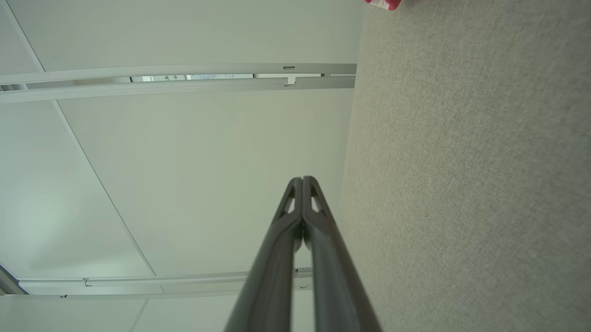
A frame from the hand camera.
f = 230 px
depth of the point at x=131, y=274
around 1103 mm
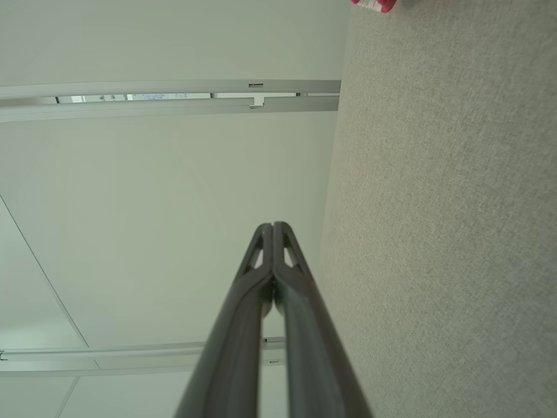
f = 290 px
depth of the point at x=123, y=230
around 846 mm
